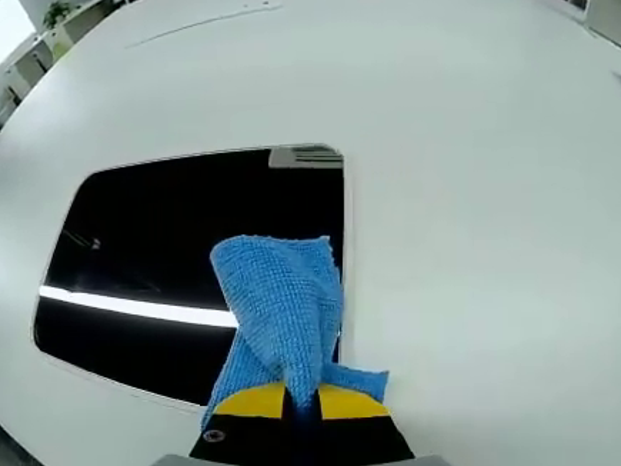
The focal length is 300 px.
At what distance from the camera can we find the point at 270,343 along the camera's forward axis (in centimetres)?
10.7

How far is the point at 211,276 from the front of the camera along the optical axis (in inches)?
6.15

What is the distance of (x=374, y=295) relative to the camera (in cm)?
14.8

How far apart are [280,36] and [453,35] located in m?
0.209

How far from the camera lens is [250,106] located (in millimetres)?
228

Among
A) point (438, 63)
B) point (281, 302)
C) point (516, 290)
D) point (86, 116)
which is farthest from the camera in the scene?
point (86, 116)

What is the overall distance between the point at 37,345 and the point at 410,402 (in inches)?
9.99

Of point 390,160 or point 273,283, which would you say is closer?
point 273,283

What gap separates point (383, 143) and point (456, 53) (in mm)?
182

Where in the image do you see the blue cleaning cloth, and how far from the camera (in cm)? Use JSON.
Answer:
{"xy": [283, 310], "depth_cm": 11.0}

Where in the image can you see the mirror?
[176,260]

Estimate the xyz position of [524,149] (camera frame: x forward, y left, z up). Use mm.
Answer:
(187, -170, 68)

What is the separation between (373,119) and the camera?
0.681 feet

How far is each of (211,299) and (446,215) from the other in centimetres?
14.1

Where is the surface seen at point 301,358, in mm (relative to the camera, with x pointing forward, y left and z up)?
(101, 3, -44)

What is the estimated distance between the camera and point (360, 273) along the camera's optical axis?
15.4 centimetres

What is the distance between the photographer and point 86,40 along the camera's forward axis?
53.5cm

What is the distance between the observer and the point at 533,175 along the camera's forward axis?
0.175m

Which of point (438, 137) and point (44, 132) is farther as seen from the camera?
point (44, 132)
